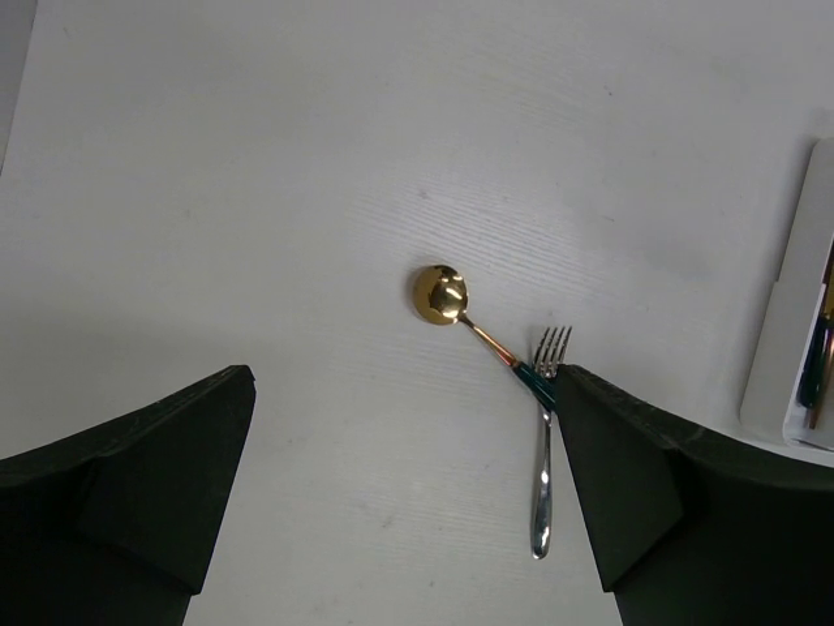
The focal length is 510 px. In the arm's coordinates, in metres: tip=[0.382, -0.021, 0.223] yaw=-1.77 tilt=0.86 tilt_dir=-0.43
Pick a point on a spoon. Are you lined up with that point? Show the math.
Spoon: pixel (441, 296)
Spot straight below the gripper: (334, 326)
Offset right in the image ≈ 0.072 m
Offset up in the image ≈ 0.020 m
Image right, in the arm's axes = (cos(yaw), sin(yaw)) = (cos(-1.77), sin(-1.77)) = (-0.198, -0.980)
Image up, in the arm's axes = (-sin(yaw), cos(yaw)) = (0.980, -0.198)
Move = offset right * image right + offset up * image up = 0.072 * (-0.198, -0.980) + 0.020 * (0.980, -0.198) = (0.005, -0.075) m
Goal = tip + move = (0.382, -0.021) + (0.005, -0.075) = (0.387, -0.096) m
Distance to move = sqrt(0.005^2 + (-0.075)^2) = 0.075 m
Lined up (within 0.02 m)? 0.075 >= 0.02, so no
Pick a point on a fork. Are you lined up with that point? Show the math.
Fork: pixel (551, 348)
Spot straight below the gripper: (334, 326)
Offset right in the image ≈ 0.164 m
Offset up in the image ≈ -0.021 m
Image right, in the arm's axes = (cos(yaw), sin(yaw)) = (cos(-1.77), sin(-1.77)) = (-0.198, -0.980)
Image up, in the arm's axes = (-sin(yaw), cos(yaw)) = (0.980, -0.198)
Move = offset right * image right + offset up * image up = 0.164 * (-0.198, -0.980) + (-0.021) * (0.980, -0.198) = (-0.053, -0.157) m
Goal = tip + move = (0.382, -0.021) + (-0.053, -0.157) = (0.329, -0.178) m
Distance to move = sqrt((-0.053)^2 + (-0.157)^2) = 0.166 m
Lined up (within 0.02 m)? 0.166 >= 0.02, so no
